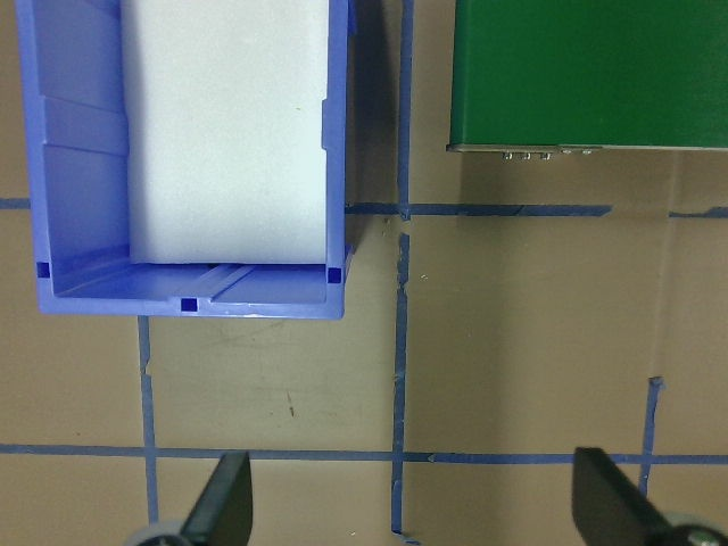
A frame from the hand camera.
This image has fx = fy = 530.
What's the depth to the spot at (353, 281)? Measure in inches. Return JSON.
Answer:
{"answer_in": 19.0}
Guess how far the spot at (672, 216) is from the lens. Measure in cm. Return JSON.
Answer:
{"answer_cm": 46.8}
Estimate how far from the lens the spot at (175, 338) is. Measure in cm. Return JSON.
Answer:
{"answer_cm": 49.7}
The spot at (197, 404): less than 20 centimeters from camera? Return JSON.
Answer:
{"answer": false}
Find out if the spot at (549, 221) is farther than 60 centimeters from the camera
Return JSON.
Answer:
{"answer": false}
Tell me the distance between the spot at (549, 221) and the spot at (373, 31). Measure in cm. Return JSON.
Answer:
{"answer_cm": 22.5}
